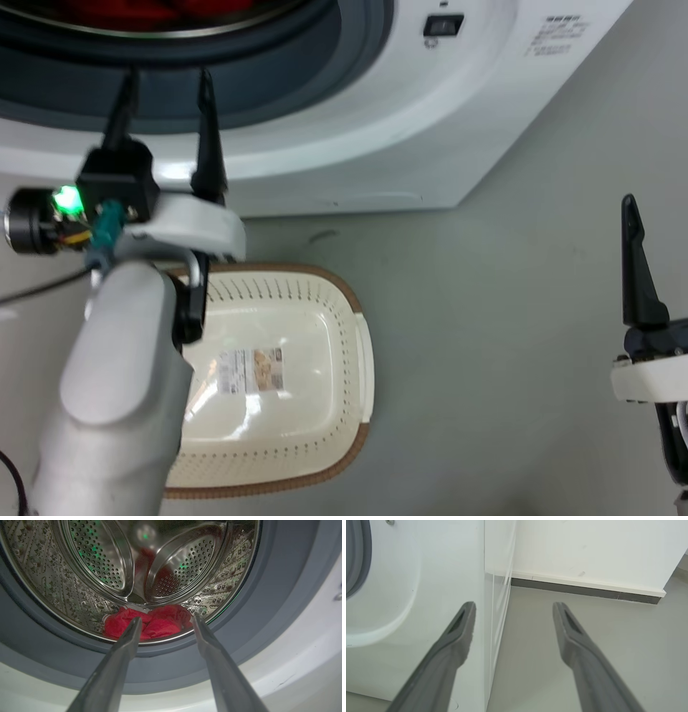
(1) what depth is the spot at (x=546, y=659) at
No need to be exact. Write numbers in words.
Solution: sixty-five centimetres
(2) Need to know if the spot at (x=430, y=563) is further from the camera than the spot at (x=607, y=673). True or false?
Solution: true
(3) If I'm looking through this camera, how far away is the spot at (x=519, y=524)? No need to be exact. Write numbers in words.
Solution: seventy-three centimetres
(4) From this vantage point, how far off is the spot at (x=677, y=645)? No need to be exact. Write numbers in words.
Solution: seventy-four centimetres
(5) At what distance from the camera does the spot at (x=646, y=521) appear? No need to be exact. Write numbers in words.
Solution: sixty-nine centimetres
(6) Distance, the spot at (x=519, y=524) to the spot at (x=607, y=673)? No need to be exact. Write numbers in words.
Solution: seventy-six centimetres
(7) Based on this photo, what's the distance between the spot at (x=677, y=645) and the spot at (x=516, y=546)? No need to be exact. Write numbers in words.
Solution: seventy-two centimetres
